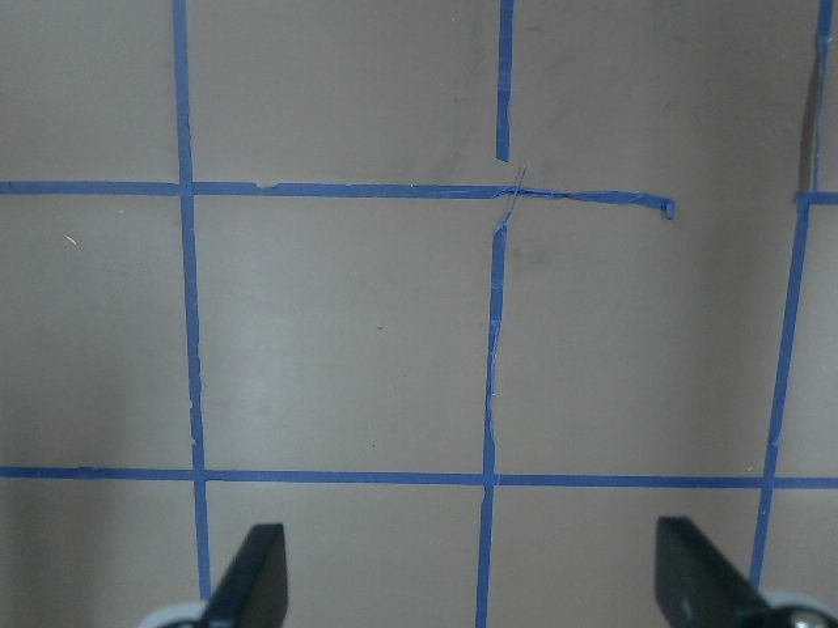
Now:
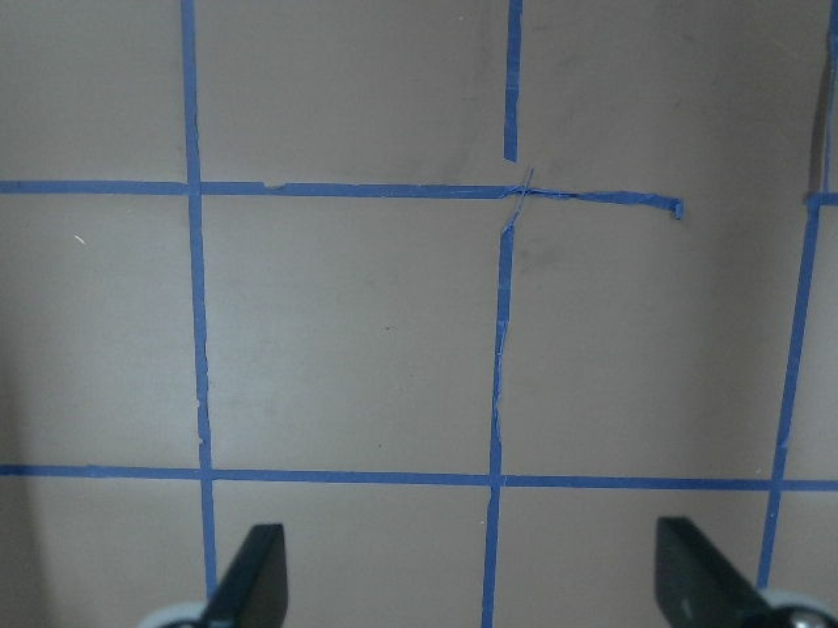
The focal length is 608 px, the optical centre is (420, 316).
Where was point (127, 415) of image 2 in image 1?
[119, 416]
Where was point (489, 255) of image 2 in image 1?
[481, 255]
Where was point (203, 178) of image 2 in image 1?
[195, 179]
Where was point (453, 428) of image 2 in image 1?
[446, 428]
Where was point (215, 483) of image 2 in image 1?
[208, 484]
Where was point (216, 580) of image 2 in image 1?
[211, 581]
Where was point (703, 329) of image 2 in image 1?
[695, 327]
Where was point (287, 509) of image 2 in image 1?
[280, 510]
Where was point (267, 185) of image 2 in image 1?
[260, 185]
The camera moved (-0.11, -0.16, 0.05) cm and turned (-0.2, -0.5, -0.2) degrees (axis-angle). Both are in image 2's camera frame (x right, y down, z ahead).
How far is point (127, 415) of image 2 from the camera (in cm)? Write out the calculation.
Match in image 1: (119, 416)
Lens distortion: small
Without the rotation = (119, 416) rotated by (0.2, 0.5, 0.2) degrees = (125, 412)
Parallax in y = 412 - 415 = -3 px, too small to triangulate
Estimated depth ≈ 50.3 cm
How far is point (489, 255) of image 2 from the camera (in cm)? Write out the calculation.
Match in image 1: (481, 255)
Lens distortion: small
Without the rotation = (481, 255) rotated by (0.2, 0.5, 0.2) degrees = (487, 253)
Parallax in x = 487 - 489 = -2 px, too small to triangulate
Estimated depth ≈ 47.6 cm
